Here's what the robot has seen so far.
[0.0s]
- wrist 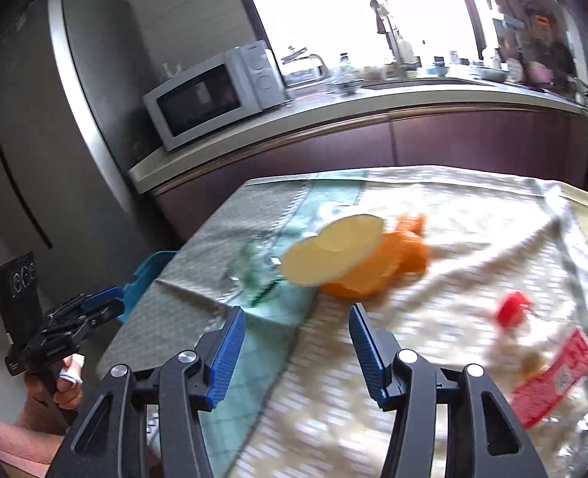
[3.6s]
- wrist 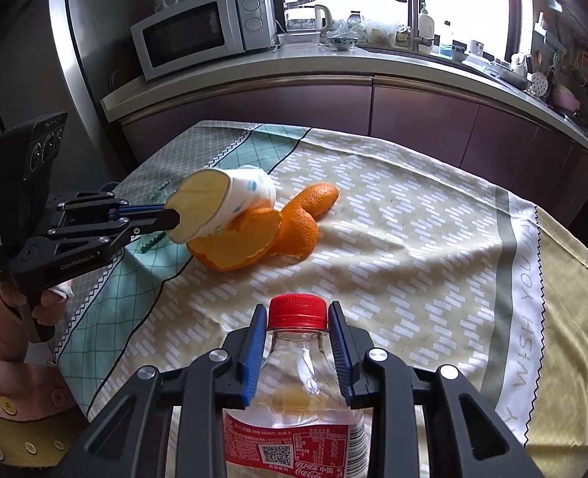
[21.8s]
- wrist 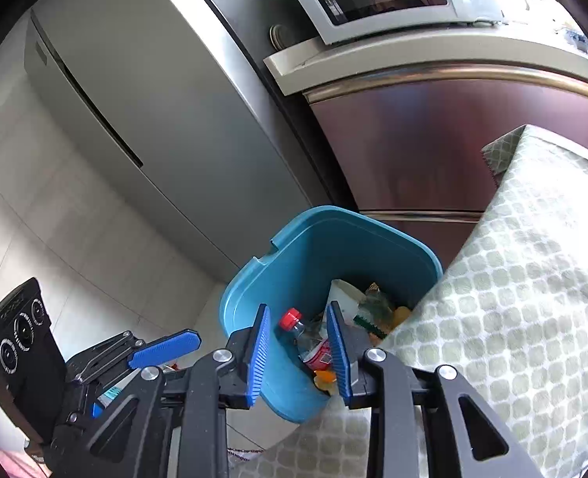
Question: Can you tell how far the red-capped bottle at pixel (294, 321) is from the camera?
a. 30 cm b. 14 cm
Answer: a

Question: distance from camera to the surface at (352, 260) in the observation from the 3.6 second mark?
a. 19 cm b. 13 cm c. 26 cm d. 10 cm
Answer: a

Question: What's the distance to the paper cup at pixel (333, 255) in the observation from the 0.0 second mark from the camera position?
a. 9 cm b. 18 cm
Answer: b

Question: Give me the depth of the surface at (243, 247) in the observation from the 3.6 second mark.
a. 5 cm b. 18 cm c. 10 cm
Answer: b

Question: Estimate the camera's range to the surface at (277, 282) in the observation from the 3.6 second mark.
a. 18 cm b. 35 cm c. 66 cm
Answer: a

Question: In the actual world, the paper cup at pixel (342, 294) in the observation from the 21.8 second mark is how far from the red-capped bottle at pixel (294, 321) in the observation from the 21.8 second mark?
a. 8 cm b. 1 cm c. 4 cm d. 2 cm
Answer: a

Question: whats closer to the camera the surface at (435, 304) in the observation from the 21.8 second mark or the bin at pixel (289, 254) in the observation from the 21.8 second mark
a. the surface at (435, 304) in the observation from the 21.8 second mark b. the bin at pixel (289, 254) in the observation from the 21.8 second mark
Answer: a

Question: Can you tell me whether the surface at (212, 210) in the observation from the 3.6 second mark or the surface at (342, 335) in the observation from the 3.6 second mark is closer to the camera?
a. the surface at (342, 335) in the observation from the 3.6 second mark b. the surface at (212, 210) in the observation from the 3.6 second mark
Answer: a

